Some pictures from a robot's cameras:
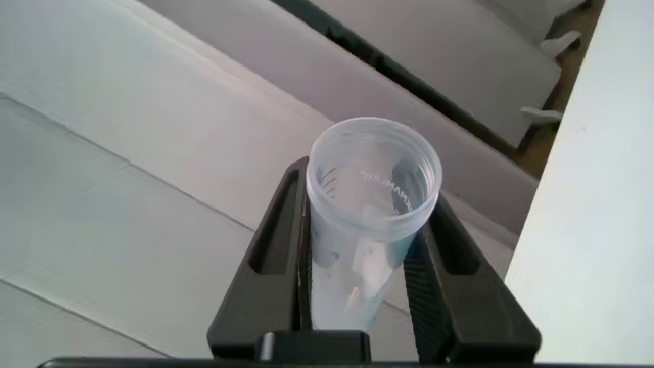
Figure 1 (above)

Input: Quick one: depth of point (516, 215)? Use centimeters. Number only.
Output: 110.2
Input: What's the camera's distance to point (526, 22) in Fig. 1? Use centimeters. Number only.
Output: 173.4
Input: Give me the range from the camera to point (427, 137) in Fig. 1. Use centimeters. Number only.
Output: 101.3
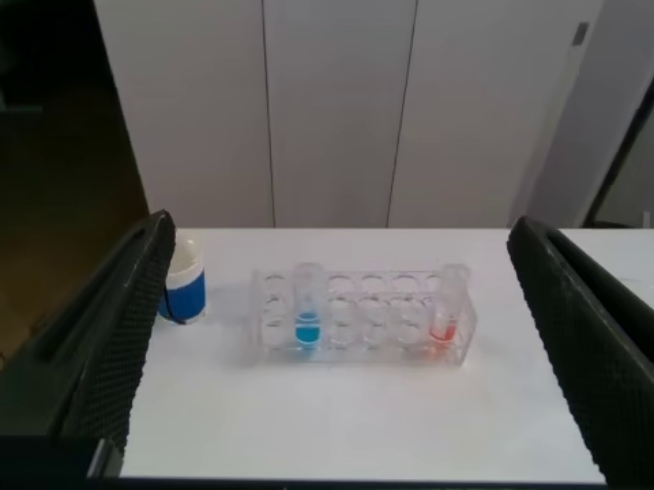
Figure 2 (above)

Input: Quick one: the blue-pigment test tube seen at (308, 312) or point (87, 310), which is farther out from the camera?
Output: blue-pigment test tube seen at (308, 312)
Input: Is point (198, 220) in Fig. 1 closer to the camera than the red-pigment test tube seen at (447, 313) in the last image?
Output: No
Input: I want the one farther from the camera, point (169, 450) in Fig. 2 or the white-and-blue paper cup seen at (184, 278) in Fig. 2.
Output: white-and-blue paper cup seen at (184, 278) in Fig. 2
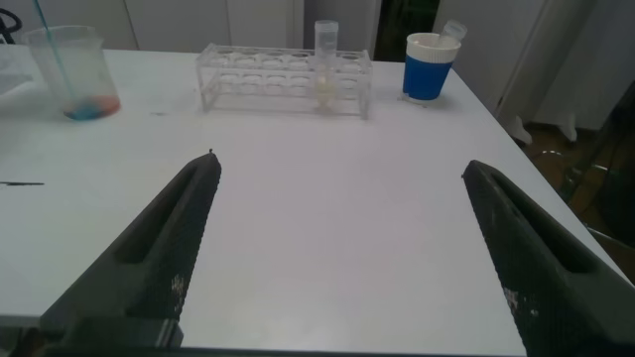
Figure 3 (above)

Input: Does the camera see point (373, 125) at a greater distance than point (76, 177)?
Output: Yes
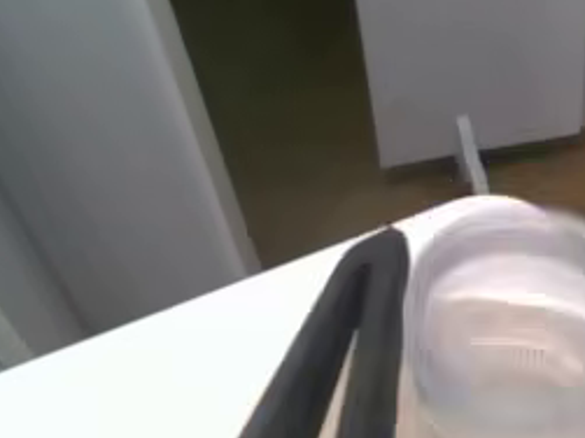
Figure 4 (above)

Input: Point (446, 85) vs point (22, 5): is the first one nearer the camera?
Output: No
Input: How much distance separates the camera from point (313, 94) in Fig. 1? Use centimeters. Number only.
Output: 102.2
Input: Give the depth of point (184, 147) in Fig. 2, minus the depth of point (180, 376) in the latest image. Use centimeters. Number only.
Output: 99.0
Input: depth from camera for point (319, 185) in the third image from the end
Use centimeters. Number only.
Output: 146.1
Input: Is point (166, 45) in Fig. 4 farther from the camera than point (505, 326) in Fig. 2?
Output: Yes
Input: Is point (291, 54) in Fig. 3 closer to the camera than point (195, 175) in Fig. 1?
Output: Yes
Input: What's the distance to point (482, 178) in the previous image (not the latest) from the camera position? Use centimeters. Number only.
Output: 11.0
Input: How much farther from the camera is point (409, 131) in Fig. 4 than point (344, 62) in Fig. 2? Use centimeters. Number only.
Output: 18.3
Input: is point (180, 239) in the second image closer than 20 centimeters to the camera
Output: No
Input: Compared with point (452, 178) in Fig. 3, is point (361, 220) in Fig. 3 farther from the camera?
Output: No
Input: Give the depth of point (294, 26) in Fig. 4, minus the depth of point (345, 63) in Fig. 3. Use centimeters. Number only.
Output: 157.1
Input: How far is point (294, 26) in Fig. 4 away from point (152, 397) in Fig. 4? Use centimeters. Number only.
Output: 183.5
